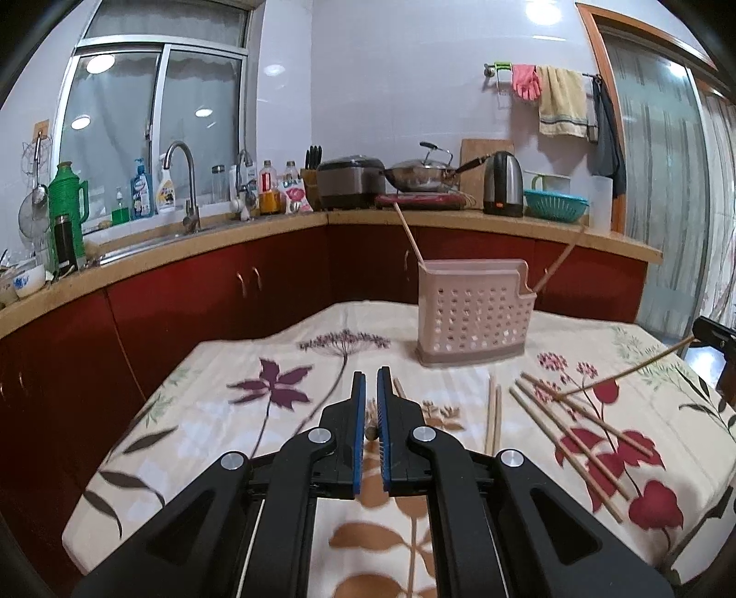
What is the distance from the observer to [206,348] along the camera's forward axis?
47.0 centimetres

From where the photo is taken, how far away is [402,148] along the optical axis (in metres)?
1.304

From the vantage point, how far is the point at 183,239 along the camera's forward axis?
1.831ft

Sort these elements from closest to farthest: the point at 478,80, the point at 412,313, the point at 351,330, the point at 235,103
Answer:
the point at 351,330 < the point at 412,313 < the point at 478,80 < the point at 235,103

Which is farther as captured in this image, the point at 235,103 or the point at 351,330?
the point at 235,103

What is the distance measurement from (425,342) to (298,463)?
0.356 metres

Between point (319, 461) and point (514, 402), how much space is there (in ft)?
1.092

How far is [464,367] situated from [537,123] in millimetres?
1233

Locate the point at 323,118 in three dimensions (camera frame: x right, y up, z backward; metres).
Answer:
(-0.294, 1.199, -1.468)

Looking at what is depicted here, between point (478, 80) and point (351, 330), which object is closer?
point (351, 330)

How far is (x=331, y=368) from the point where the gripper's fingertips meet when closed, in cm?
29.5

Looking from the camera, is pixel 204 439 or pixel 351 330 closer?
pixel 204 439

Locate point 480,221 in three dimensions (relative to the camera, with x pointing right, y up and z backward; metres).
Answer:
(0.313, 0.248, -0.724)

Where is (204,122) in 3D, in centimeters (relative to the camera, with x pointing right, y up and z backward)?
(-89.8, 101.8, -108.5)

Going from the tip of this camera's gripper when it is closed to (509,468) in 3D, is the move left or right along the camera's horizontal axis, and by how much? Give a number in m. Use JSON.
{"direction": "right", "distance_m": 0.035}

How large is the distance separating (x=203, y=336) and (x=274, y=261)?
1.051 feet

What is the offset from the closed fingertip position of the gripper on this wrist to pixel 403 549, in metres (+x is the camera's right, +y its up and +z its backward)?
(0.027, -0.159, -0.033)

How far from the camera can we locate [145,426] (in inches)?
10.58

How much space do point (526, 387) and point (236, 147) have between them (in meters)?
1.719

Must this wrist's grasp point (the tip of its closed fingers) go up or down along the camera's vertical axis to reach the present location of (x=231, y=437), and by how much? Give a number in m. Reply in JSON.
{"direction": "down", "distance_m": 0.116}

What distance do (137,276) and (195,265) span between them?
15.9 cm

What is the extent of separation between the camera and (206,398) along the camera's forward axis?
1.116ft

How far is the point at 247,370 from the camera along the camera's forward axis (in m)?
0.410

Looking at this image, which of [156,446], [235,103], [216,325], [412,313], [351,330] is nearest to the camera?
[156,446]

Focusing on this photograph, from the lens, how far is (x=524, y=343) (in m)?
0.454

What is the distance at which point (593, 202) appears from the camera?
0.788 meters

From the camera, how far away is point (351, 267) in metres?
1.039
